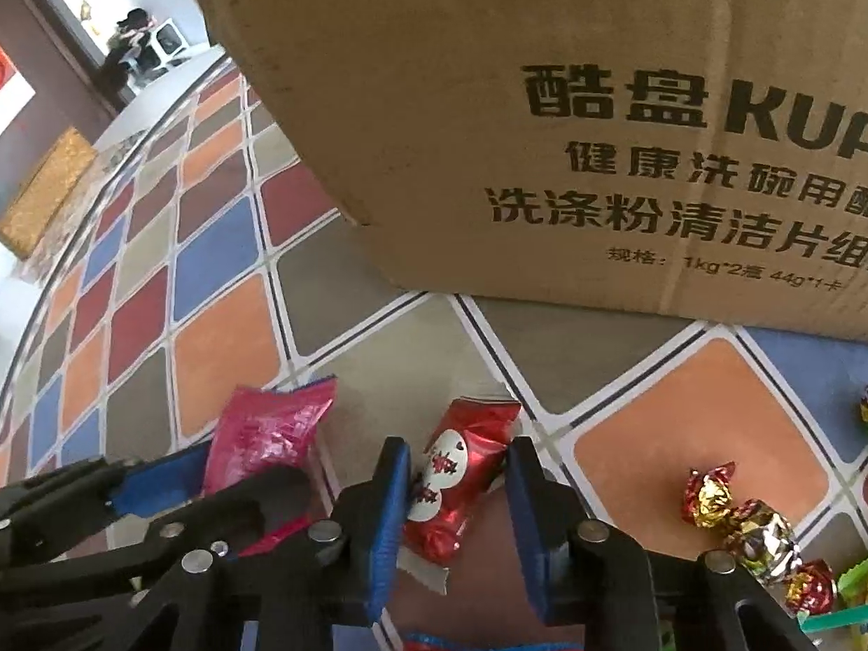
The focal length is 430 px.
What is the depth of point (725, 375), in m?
0.12
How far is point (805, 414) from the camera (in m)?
0.10
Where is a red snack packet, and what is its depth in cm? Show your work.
Location: (464, 456)
Edges: (421, 471), (478, 497)
Apparent span = √((478 - 421)² + (497 - 471)²) = 63 px
True span ≈ 1.7 cm
Distance = focal length · true span / apparent span = 430 · 1.7 / 63 = 11.6 cm
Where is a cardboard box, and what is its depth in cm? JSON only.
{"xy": [709, 87], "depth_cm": 5.6}
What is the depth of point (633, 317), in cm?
13.9
